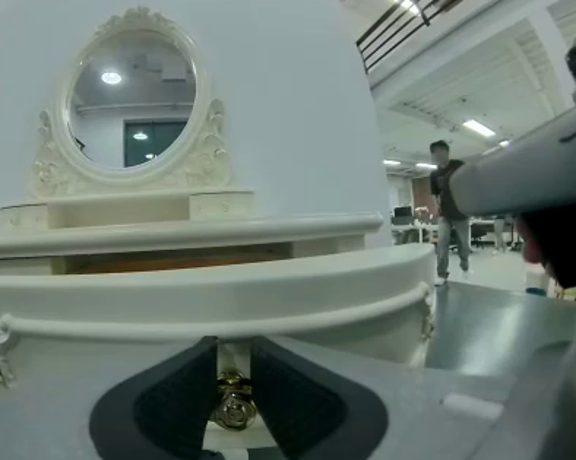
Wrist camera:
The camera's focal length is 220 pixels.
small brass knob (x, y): 234,409
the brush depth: not in view
